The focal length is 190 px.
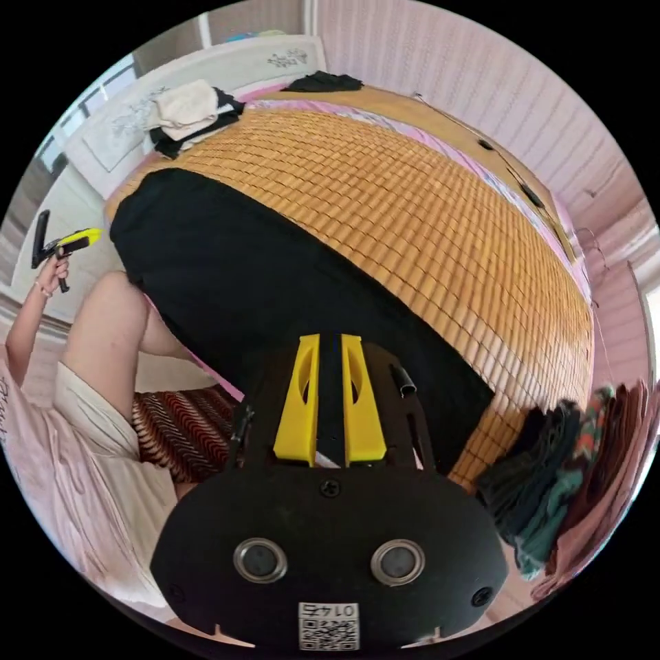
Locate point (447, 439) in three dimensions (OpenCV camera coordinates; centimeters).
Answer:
(15.9, 14.0, 21.6)

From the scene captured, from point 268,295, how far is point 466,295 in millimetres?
299

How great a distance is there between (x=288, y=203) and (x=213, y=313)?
0.742 feet

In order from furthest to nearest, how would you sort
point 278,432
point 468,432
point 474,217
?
point 474,217 → point 468,432 → point 278,432

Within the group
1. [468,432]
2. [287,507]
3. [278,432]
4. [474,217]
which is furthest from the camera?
[474,217]

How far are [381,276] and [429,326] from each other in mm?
96

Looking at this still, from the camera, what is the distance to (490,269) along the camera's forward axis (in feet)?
0.920

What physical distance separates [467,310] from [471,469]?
247 mm

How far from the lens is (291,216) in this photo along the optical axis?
280 millimetres

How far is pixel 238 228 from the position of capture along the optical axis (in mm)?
266

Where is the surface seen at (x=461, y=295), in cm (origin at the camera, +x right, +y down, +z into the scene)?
(20.6, -6.6, 26.2)

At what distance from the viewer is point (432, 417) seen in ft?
0.730

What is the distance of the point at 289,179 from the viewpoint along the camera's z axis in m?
0.303

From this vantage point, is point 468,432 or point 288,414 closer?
point 288,414

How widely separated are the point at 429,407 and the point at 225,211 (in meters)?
0.451

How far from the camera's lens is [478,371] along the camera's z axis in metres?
0.238

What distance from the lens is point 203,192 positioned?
28.6cm

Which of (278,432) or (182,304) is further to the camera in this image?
(182,304)

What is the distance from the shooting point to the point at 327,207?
288 mm

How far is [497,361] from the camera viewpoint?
243 mm

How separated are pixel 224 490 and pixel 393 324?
242 millimetres

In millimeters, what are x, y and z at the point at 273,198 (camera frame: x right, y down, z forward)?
(-104, -251, 289)

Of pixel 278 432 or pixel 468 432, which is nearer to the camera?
pixel 278 432
